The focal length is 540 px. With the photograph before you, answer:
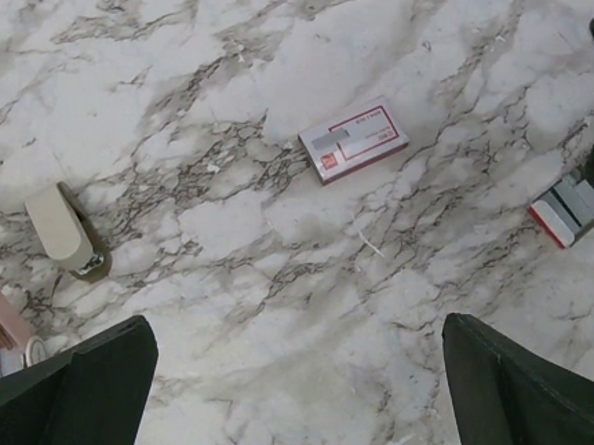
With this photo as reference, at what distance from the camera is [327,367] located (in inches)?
13.72

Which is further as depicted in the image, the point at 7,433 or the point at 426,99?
the point at 426,99

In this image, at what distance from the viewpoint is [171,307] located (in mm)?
357

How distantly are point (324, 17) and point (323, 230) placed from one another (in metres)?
0.165

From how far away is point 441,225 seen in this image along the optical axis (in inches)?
14.72

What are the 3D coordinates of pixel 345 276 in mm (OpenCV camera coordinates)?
(33, 37, 364)

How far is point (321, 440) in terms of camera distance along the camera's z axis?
33.7 centimetres

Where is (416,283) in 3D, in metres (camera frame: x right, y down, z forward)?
(0.082, 0.041, 0.363)

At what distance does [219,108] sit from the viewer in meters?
0.394

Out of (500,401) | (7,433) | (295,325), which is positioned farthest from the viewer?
(295,325)

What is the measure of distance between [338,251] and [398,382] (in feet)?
0.315

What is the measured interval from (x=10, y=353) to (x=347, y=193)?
0.775 ft

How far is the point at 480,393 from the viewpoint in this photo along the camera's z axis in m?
0.114

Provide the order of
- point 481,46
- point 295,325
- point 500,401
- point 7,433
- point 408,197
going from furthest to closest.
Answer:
point 481,46, point 408,197, point 295,325, point 500,401, point 7,433

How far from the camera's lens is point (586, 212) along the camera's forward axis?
36.9 cm

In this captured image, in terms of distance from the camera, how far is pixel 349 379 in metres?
0.347

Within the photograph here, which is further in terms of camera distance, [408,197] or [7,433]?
[408,197]

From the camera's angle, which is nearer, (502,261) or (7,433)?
(7,433)

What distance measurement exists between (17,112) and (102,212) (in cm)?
9.7

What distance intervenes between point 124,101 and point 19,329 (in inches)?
6.71

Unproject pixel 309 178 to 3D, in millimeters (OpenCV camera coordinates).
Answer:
(9, -30, 382)

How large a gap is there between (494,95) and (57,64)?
0.318m

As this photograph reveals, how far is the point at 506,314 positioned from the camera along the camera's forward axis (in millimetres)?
358
